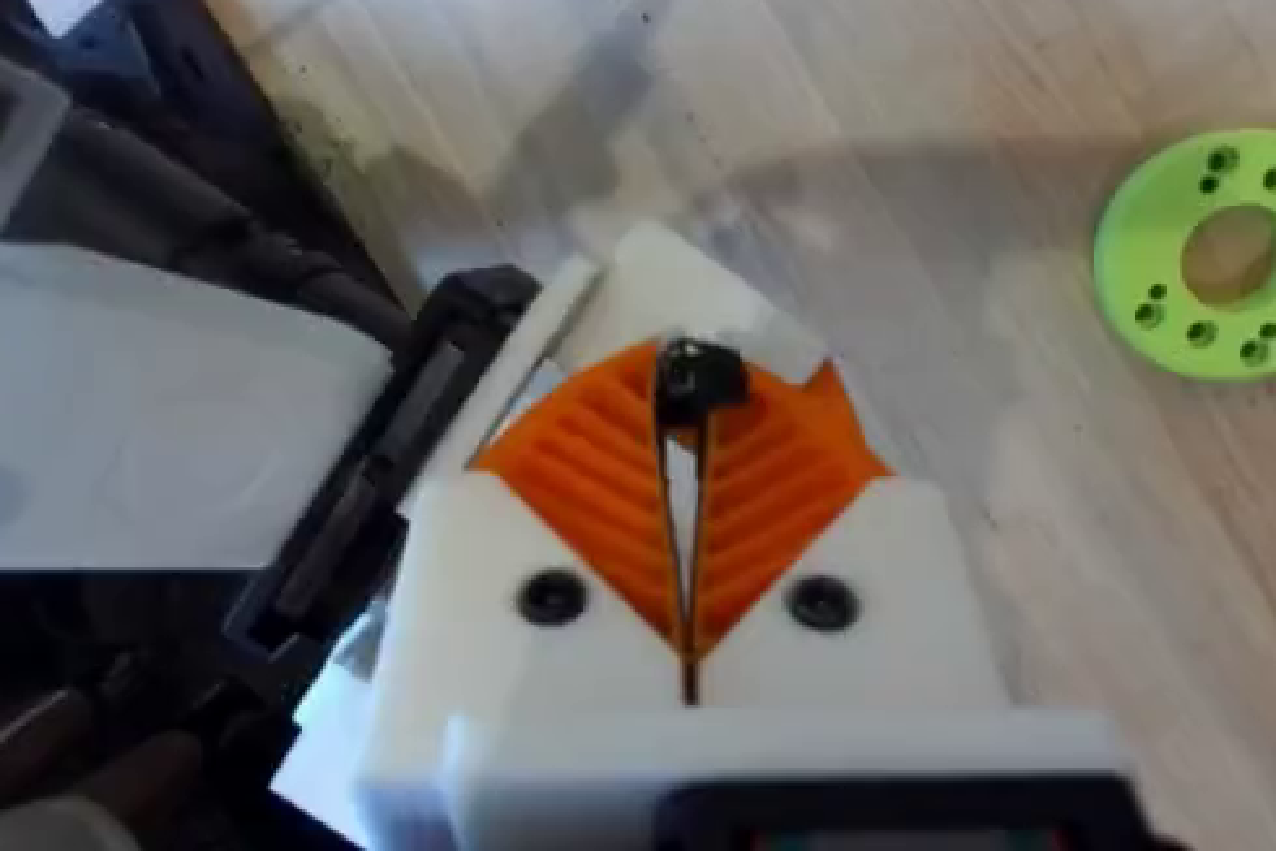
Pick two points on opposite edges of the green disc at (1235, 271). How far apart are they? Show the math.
Physical size ≈ 8.5 cm
Edge pixels: (1235, 131), (1235, 378)
Size in pixels = 378 - 131 = 247 px
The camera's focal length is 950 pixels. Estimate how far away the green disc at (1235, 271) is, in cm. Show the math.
Distance from the camera = focal length · physical size / size in pixels = 950 · 8.5 / 247 = 32.7 cm
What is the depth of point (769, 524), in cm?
15.8
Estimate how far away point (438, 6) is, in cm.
38.4
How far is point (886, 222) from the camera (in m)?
0.37
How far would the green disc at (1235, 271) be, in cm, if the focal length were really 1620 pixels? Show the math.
Distance from the camera = focal length · physical size / size in pixels = 1620 · 8.5 / 247 = 55.7 cm
